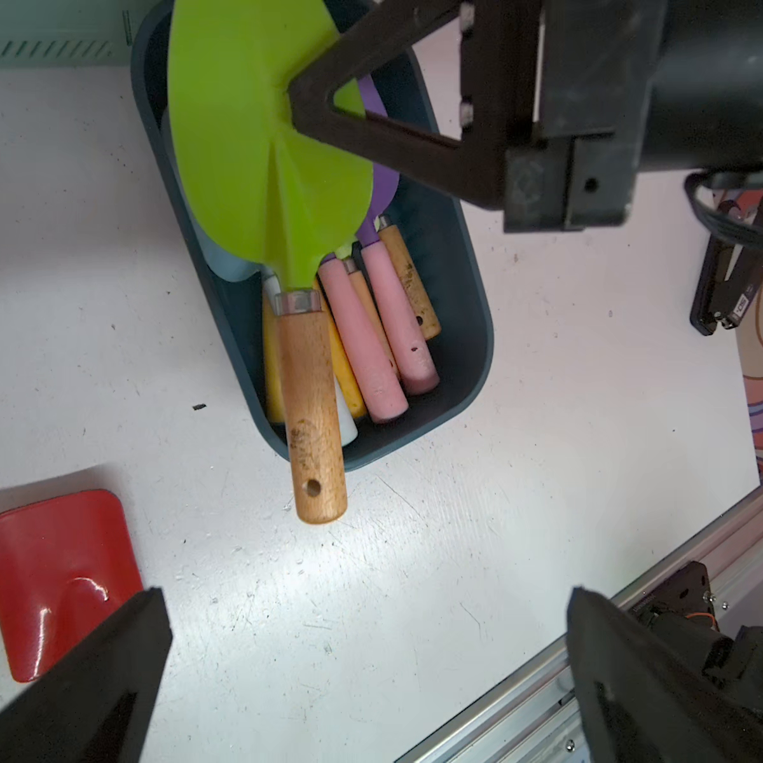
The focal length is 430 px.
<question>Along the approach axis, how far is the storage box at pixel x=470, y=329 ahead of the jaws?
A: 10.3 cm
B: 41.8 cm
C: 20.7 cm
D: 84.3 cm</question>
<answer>C</answer>
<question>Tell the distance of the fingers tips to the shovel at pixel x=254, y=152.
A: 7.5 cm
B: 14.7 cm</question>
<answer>B</answer>
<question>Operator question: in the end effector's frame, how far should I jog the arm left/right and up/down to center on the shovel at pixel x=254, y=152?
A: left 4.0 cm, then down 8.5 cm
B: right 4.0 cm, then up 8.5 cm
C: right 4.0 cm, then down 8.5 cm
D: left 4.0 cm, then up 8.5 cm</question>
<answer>D</answer>
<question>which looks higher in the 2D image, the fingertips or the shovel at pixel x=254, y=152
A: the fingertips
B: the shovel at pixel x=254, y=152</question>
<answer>B</answer>
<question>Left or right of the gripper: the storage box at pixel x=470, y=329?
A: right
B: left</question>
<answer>A</answer>
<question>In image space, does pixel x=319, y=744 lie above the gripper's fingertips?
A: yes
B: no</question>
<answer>B</answer>
